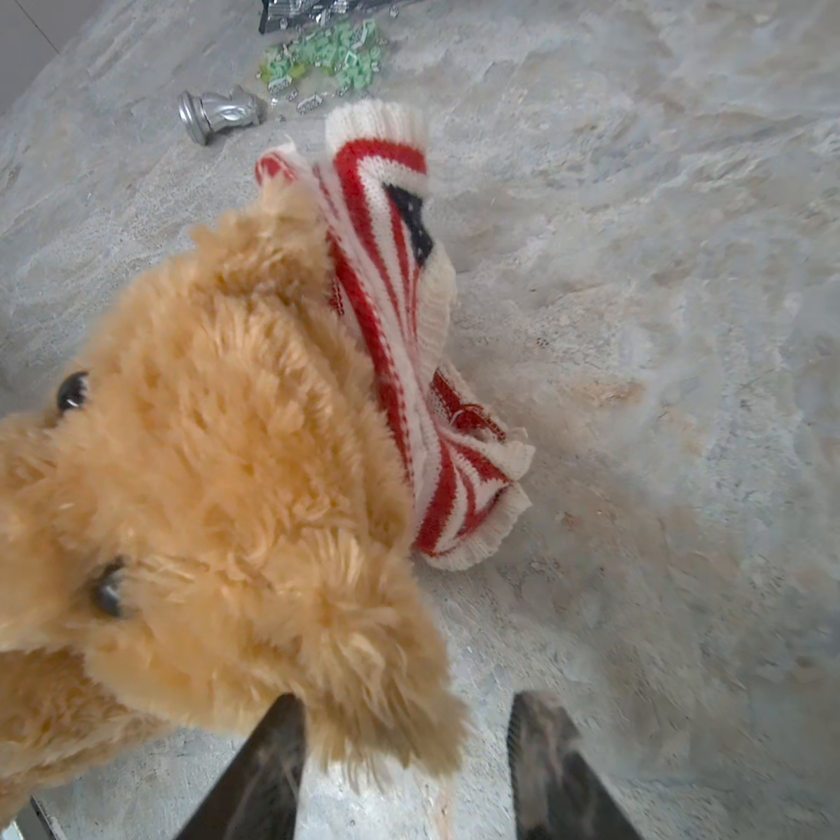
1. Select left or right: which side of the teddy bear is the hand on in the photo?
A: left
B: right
B
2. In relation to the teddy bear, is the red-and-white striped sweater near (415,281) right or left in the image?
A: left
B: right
B
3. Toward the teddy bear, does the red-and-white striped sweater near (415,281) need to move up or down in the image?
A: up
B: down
B
